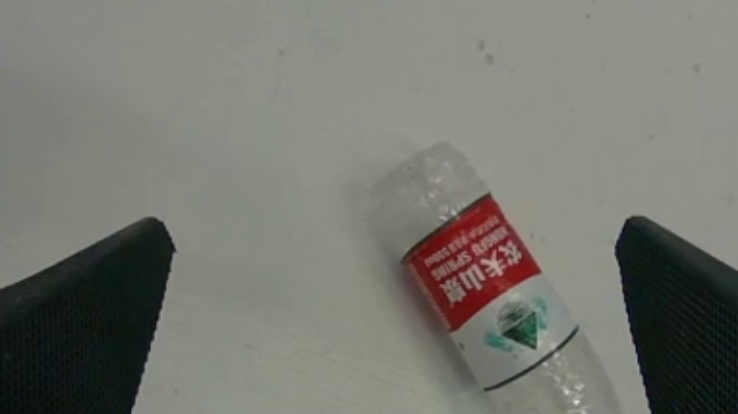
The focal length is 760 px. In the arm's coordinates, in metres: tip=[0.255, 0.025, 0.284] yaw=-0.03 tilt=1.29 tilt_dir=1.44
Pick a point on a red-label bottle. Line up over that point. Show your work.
Red-label bottle: at (503, 302)
Spot straight below the gripper: (221, 404)
Error right in the image ≈ 0.131 m
Error up in the image ≈ 0.050 m
Image right, in the arm's axes = (cos(yaw), sin(yaw)) = (cos(-0.03), sin(-0.03)) = (1.000, -0.030)
Image up, in the arm's axes = (-sin(yaw), cos(yaw)) = (0.030, 1.000)
Move = error right * image right + error up * image up = 0.131 * (1.000, -0.030) + 0.050 * (0.030, 1.000) = (0.133, 0.046) m
Goal = tip + move = (0.255, 0.025) + (0.133, 0.046) = (0.388, 0.071) m
Length of the move = sqrt(0.133^2 + 0.046^2) = 0.141 m
Already lined up (within 0.02 m)? 0.141 >= 0.02, so no
